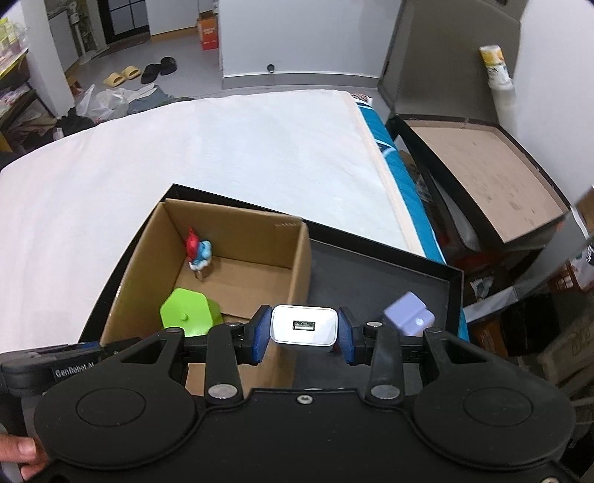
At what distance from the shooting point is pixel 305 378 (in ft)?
0.908

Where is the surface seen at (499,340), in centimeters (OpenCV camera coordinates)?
(51.1, 24.8, 56.8)

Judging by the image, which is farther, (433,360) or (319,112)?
(319,112)

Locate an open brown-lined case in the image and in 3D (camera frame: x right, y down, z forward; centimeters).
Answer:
[482, 167], at (40.2, -18.0, 52.0)

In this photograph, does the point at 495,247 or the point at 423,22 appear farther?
the point at 423,22

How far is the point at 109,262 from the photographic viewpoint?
32.5 centimetres

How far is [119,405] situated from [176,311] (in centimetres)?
21.9

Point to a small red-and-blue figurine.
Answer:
(198,251)

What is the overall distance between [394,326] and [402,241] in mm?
145

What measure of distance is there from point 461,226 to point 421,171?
16.3 centimetres

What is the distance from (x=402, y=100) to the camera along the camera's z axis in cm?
60.4

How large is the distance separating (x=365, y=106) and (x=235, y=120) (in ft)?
0.899

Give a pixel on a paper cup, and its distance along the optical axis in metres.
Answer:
(496,67), 0.486 metres

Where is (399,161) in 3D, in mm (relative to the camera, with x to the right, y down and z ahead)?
(170, -153, 463)

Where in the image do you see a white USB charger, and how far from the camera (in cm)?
[304, 327], 12.8 cm

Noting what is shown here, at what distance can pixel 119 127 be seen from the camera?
0.466 meters

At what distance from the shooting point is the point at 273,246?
11.68 inches

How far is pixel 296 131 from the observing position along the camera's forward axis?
47.3cm

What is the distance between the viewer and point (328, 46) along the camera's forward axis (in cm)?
122.3

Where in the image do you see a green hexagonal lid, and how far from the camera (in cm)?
[189, 310], 24.6 cm

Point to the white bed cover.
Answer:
(222,140)

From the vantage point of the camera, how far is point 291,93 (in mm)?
539

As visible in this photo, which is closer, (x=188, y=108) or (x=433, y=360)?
(x=433, y=360)
